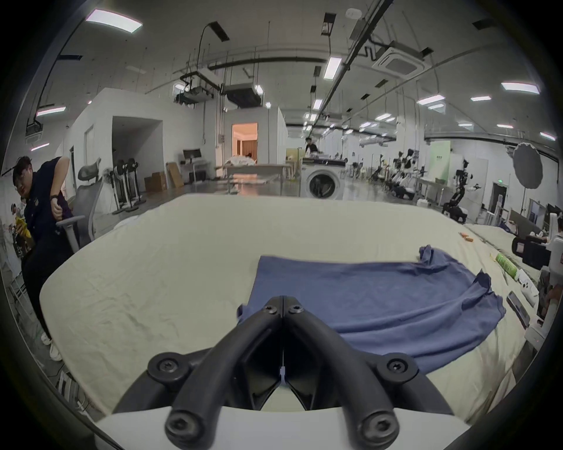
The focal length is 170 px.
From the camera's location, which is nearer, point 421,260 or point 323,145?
point 421,260

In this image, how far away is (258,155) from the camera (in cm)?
659.8

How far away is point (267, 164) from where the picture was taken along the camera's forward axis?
2.006 meters

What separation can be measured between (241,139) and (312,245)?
7.811 meters

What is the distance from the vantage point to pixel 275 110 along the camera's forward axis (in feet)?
19.018

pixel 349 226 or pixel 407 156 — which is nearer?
pixel 349 226

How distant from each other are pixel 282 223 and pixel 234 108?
7606mm

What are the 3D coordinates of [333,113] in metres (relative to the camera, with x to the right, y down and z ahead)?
(2.532, -5.458, 6.684)

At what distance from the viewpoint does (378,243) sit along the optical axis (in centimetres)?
50.4

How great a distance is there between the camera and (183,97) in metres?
4.117

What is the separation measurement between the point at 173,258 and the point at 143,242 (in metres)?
0.194

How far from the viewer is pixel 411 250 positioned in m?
0.448

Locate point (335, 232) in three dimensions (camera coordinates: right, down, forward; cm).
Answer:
(19.5, 2.7, 57.9)

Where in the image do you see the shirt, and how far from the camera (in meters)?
(365, 292), 0.305 meters

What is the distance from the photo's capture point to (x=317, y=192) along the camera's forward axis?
222.3 cm

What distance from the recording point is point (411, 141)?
4918 millimetres

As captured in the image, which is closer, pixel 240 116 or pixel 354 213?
pixel 354 213
